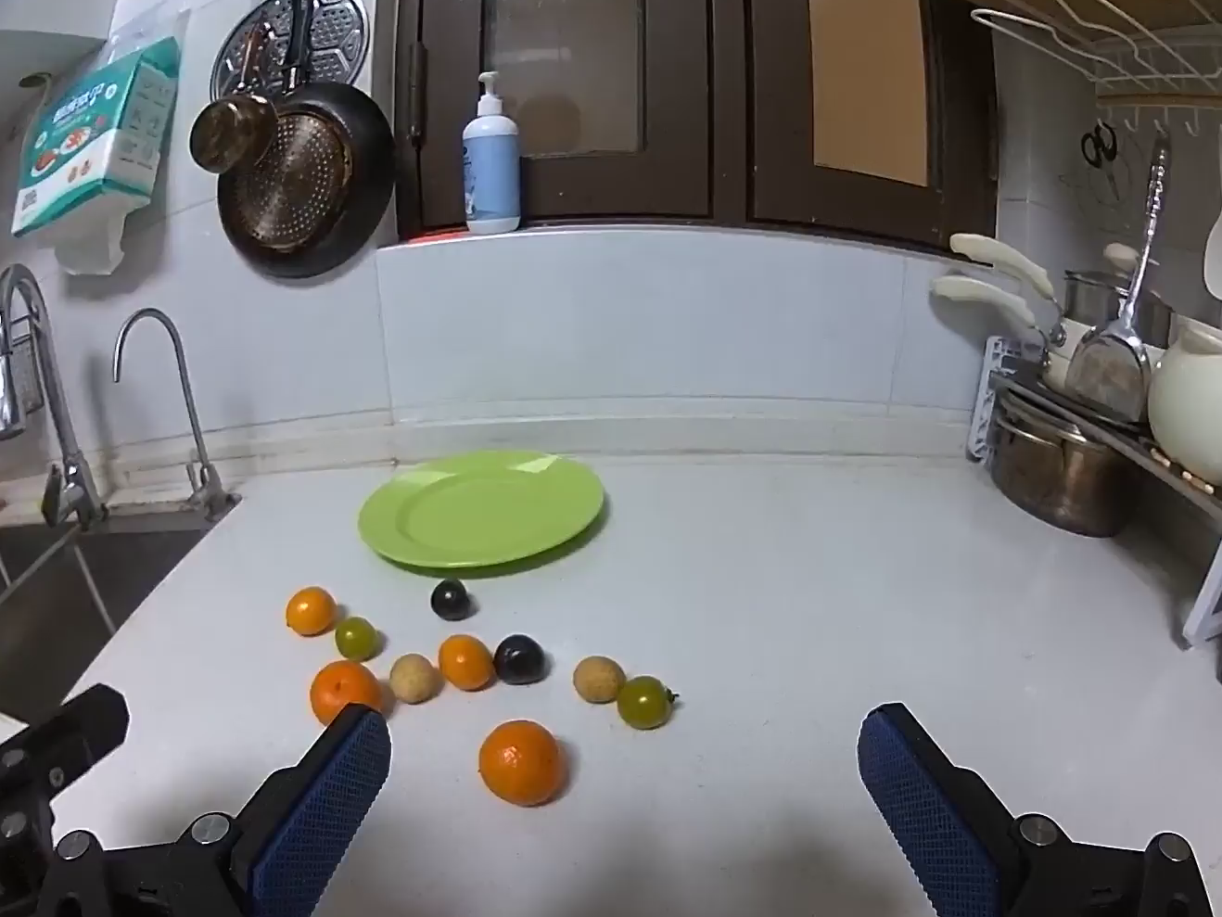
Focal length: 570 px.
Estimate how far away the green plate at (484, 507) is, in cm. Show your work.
Actual span ≈ 21.8 cm
Edge pixels: (358, 529), (602, 489)
Span in pixels = sqrt((602 - 358)^2 + (529 - 489)^2) = 247 px
Distance = focal length * actual span / span in pixels = 570 * 21.8 / 247 = 50.3 cm
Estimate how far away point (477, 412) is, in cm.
61.4
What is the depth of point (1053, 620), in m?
0.358
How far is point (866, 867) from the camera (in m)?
0.212
